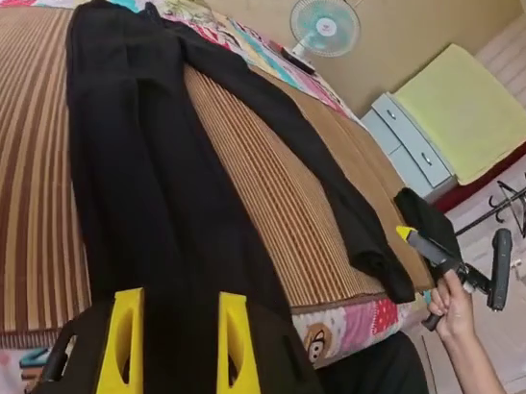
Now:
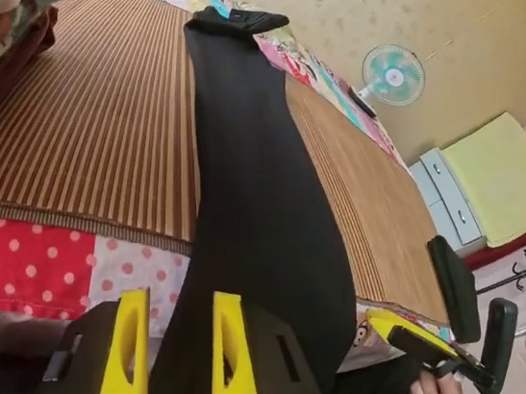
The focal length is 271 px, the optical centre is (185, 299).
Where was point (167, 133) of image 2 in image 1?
[0, 175]
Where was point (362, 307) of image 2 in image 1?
[314, 319]
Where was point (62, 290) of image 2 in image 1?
out of view
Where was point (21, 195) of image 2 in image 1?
out of view
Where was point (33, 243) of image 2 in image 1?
out of view
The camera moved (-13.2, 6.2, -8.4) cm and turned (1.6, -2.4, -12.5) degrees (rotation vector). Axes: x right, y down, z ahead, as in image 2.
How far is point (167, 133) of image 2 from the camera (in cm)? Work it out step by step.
Same point in image 1: (0, 175)
Lens distortion: too large to triangulate
Depth ~ 33.0 cm
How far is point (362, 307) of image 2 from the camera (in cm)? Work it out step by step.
Same point in image 1: (314, 319)
Lens distortion: too large to triangulate
Depth ~ 41.8 cm
